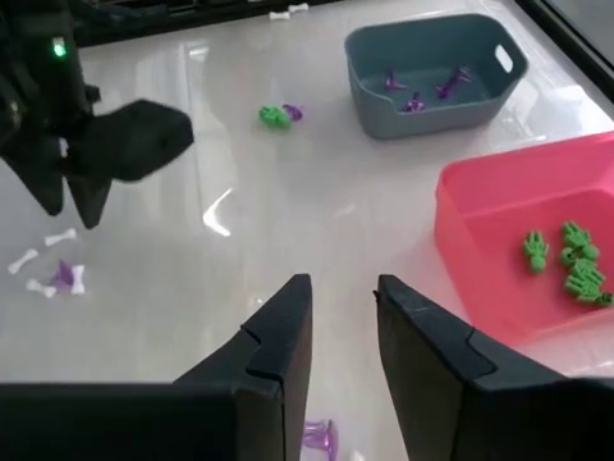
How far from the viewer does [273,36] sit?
1.632 feet

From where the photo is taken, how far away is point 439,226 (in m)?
0.317

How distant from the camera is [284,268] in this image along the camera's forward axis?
332 mm

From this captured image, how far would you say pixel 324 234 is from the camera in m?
0.346

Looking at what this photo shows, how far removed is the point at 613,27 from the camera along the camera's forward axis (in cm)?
184.3

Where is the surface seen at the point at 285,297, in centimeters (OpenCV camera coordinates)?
(-0.5, 1.5, 9.1)

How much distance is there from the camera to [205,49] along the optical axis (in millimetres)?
491

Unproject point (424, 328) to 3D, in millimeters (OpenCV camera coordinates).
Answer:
(21, 18, 76)

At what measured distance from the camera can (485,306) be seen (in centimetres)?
26.3

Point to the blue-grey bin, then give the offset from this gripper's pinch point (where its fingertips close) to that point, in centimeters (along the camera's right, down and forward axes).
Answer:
(489, 104), offset (15.0, -13.0, 25.5)

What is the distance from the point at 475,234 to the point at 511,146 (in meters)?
0.111

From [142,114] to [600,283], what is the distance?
34.0 cm

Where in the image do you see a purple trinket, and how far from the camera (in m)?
(319, 439), 0.265 m

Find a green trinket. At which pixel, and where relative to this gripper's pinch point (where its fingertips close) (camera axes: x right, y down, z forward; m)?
[275, 115], offset (-0.043, -0.131, 0.301)

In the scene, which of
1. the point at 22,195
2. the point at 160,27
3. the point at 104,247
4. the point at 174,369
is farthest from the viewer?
the point at 160,27

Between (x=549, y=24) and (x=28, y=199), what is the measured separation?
583 mm

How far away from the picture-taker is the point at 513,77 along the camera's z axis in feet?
1.233

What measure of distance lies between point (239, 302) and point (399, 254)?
0.431 feet

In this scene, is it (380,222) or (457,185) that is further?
(380,222)
